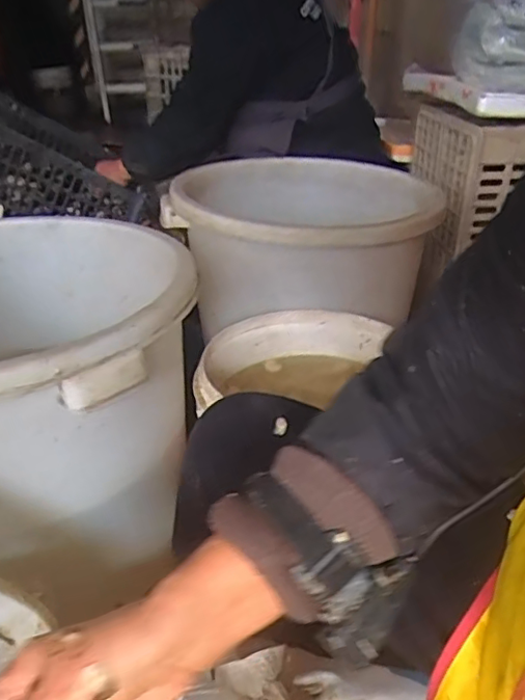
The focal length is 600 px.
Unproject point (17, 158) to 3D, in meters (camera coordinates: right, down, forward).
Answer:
(-0.557, -0.428, 1.471)

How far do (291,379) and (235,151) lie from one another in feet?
2.33

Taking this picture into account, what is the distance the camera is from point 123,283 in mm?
895

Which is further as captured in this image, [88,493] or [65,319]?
[65,319]

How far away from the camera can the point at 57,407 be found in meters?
0.56

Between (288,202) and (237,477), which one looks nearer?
(237,477)

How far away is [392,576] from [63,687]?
7.44 inches

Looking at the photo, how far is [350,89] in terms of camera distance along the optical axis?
1402mm

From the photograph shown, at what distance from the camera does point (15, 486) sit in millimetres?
588

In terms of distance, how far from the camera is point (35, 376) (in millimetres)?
521

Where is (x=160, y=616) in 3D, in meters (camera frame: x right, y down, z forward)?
(-0.053, 0.139, 0.301)

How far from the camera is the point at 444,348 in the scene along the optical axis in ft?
1.00

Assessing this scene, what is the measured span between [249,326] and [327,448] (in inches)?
22.53

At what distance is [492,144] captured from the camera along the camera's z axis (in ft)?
3.86

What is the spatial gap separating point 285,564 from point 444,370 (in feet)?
0.44

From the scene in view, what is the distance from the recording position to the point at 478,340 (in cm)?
28.3

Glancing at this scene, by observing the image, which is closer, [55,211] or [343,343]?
[343,343]

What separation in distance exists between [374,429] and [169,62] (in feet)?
7.80

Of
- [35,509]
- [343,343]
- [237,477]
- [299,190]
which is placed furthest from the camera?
[299,190]

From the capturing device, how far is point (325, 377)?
91.6 centimetres

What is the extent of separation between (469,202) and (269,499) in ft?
3.51

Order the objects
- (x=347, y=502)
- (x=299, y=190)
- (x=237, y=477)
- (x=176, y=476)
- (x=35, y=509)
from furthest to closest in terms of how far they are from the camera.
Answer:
1. (x=299, y=190)
2. (x=176, y=476)
3. (x=35, y=509)
4. (x=237, y=477)
5. (x=347, y=502)

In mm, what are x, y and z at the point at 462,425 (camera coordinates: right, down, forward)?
(107, 41, 311)
